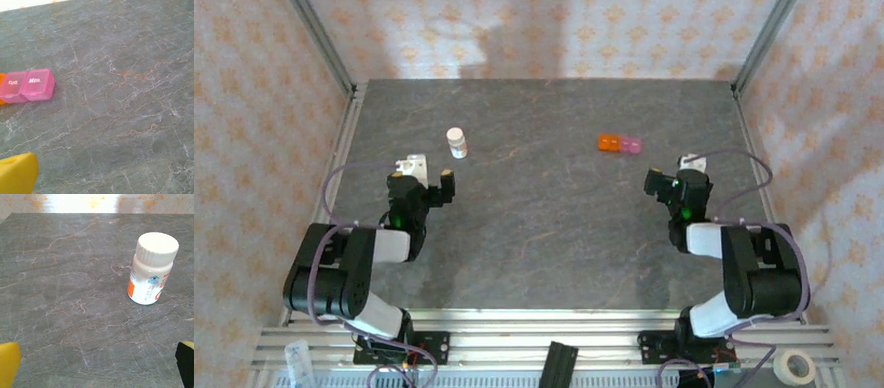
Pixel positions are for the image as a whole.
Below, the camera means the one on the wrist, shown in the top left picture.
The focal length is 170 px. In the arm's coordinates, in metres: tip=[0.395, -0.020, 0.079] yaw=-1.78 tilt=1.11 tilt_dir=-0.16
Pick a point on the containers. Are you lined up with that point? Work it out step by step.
Containers: at (25, 86)
Where the gripper would land, going straight down: (127, 183)
Gap right in the image ≈ -0.114 m
Gap up in the image ≈ 0.098 m
Image right, in the arm's axes = (cos(yaw), sin(yaw)) = (cos(-1.78), sin(-1.78)) = (-0.208, -0.978)
Image up, in the arm's axes = (-sin(yaw), cos(yaw)) = (0.978, -0.208)
Move = gap right * image right + gap up * image up = -0.114 * (-0.208, -0.978) + 0.098 * (0.978, -0.208) = (0.120, 0.091) m
Target = tip + move = (0.395, -0.020) + (0.120, 0.091) = (0.515, 0.071) m
Length of the move = sqrt(0.120^2 + 0.091^2) = 0.151 m
Lined up (within 0.02 m)? 0.151 >= 0.02, so no
